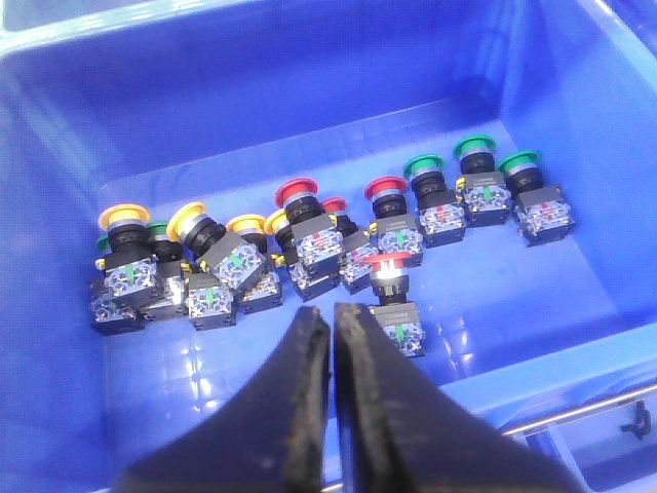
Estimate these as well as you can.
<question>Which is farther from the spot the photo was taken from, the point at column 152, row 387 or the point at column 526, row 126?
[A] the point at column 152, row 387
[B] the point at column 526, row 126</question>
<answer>B</answer>
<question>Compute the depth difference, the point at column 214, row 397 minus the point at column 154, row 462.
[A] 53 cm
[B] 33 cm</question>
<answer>B</answer>
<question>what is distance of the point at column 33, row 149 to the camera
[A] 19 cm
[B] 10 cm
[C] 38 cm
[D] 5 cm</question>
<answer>C</answer>
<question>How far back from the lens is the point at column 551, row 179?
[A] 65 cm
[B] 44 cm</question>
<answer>B</answer>
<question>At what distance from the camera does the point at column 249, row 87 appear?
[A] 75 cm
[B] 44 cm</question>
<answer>B</answer>
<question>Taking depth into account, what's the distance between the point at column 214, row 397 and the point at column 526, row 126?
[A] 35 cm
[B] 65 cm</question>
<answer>A</answer>
